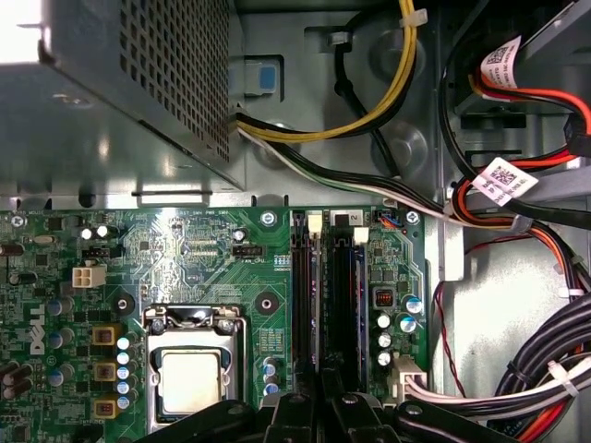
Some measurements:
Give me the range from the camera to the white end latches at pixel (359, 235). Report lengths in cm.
~16.8 centimetres
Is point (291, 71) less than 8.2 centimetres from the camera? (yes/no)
No
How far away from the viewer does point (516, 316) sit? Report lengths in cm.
~19.8 centimetres
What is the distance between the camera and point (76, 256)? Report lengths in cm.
~19.1 centimetres
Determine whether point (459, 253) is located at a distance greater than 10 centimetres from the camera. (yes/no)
Yes
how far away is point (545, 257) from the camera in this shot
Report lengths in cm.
~19.8 centimetres
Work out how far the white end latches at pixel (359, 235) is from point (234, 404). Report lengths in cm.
~9.1 centimetres
